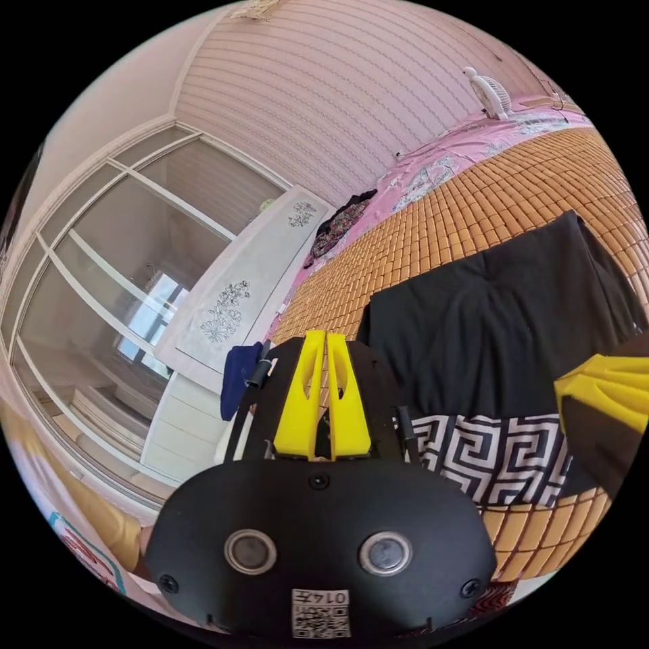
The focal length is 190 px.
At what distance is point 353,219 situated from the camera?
3.358ft

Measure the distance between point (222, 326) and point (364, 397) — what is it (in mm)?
1143

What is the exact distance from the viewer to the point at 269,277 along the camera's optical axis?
4.175ft

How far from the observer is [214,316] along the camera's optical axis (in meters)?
1.016

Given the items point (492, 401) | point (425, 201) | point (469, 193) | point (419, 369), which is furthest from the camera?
point (425, 201)

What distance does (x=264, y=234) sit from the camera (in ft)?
4.382

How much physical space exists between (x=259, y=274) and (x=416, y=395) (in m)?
1.262

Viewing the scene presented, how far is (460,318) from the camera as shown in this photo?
0.221 metres

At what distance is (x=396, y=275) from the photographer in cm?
41.6

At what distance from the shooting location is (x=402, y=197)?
2.236 feet

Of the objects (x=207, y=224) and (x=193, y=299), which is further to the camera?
(x=207, y=224)

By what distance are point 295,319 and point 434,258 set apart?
659 millimetres

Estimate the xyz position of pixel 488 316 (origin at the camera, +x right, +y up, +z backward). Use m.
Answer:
(0.201, 0.017, -0.187)

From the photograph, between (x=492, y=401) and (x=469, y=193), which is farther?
(x=469, y=193)

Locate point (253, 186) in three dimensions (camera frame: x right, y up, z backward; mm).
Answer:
(-834, 1609, -1674)

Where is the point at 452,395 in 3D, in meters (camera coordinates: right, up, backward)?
(0.143, -0.074, -0.182)

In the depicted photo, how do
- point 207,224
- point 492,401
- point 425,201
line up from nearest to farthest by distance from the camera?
point 492,401 → point 425,201 → point 207,224

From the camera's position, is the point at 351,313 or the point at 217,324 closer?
the point at 351,313

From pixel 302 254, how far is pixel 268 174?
1186mm

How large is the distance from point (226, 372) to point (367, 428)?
839mm

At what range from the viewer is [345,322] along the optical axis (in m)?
0.486

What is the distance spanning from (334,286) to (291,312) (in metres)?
0.386

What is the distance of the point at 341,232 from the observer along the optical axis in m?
1.068
